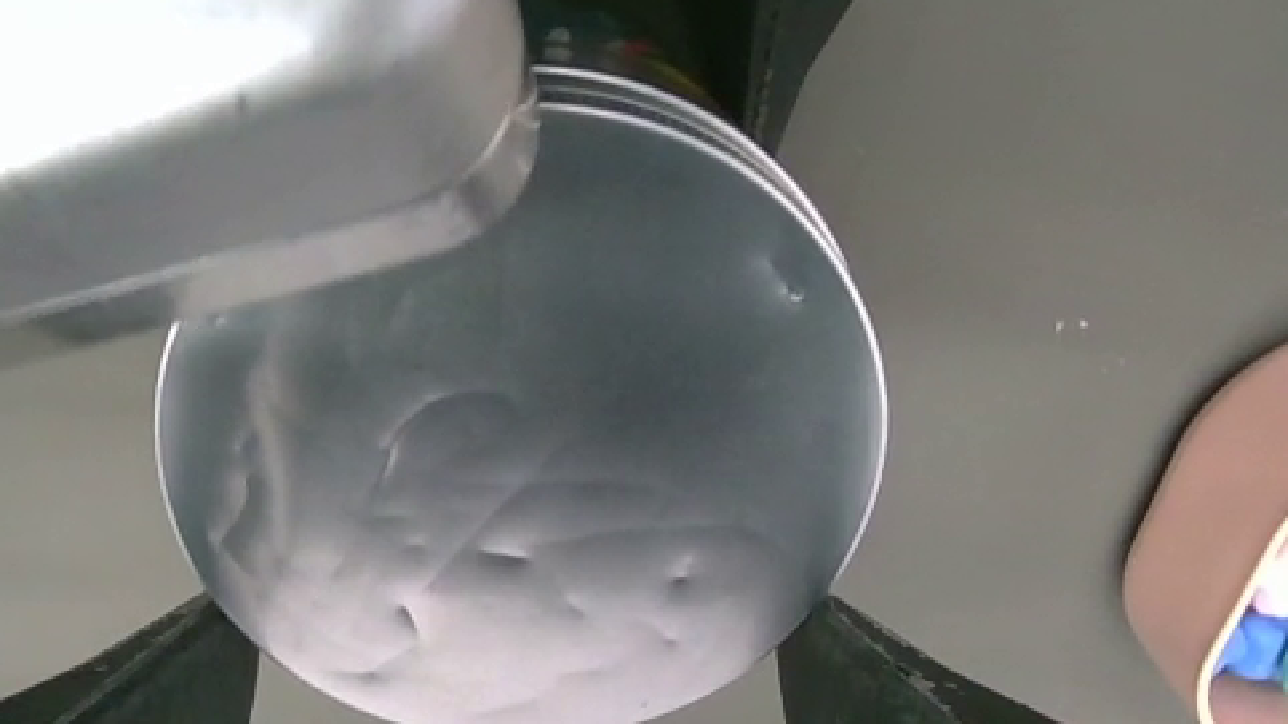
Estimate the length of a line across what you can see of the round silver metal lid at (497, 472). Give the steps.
Actual size ≈ 8.2 cm
Edge pixels: (257, 642), (833, 235)
Size in pixels = sqrt((833 - 257)^2 + (642 - 235)^2) = 705 px
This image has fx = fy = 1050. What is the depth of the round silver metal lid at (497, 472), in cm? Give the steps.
Distance from the camera = focal length * actual size / size in pixels = 1050 * 8.2 / 705 = 12.2 cm
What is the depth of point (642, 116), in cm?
9.9
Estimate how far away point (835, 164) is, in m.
0.204
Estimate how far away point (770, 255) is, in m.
0.105
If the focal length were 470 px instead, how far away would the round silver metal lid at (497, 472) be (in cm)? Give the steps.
Distance from the camera = focal length * actual size / size in pixels = 470 * 8.2 / 705 = 5.5 cm
